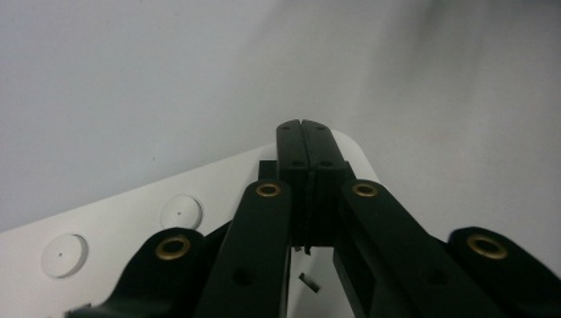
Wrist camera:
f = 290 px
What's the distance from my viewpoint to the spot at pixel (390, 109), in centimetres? Looks like 15.8cm.
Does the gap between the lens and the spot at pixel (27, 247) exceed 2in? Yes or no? Yes.
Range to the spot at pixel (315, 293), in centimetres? Roughly 9.3cm from the viewpoint.
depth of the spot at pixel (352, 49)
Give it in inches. I'd estimate 7.0in.
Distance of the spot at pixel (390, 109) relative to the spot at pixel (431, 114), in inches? approx 0.9in
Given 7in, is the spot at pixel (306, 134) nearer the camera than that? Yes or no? Yes.
